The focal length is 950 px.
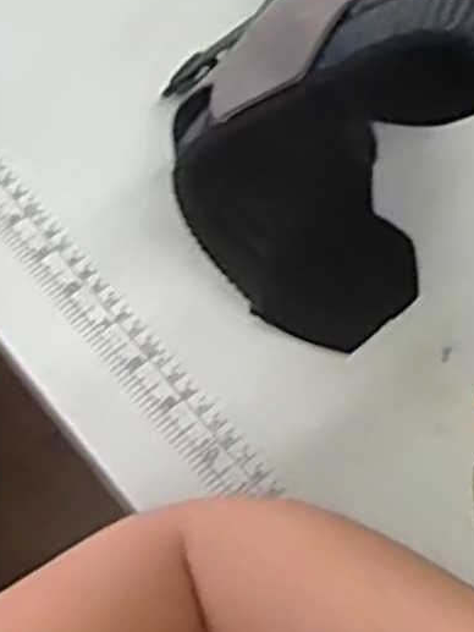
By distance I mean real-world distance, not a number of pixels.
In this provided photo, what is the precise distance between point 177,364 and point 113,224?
0.286 ft

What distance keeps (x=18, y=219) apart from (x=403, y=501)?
23.9 cm

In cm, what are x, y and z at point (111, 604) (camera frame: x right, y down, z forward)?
(-4.0, 9.2, 31.7)

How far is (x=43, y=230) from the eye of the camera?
49.5 centimetres

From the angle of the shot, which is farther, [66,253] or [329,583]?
[66,253]

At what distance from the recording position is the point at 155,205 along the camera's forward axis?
19.75 inches

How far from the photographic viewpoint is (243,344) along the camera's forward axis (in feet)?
1.518

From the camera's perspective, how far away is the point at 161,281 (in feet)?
1.571

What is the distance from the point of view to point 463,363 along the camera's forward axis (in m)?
0.458

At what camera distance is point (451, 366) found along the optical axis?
457 millimetres

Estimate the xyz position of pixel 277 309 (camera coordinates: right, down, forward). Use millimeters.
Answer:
(20, -4, 456)

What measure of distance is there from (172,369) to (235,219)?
0.258 ft

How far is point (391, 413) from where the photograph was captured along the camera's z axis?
1.469ft

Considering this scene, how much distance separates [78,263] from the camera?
48.5 centimetres

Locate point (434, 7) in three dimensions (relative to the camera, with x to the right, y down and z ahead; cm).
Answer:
(6.4, -10.1, 30.4)

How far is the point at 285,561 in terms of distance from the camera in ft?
1.031

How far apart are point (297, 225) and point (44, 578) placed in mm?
198

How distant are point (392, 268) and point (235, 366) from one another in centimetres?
9.1

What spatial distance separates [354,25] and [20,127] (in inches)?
10.21

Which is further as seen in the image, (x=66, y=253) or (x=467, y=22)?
(x=66, y=253)
